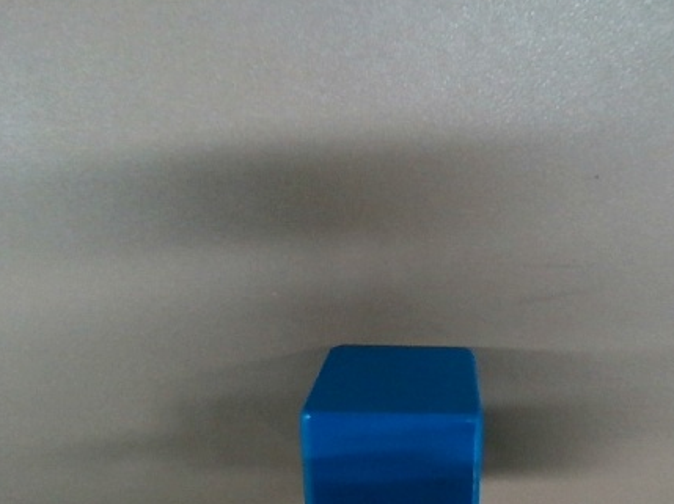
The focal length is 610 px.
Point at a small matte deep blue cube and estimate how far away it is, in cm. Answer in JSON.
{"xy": [391, 413], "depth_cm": 16.8}
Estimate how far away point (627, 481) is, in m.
0.222
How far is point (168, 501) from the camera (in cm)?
23.1
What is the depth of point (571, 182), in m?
0.192
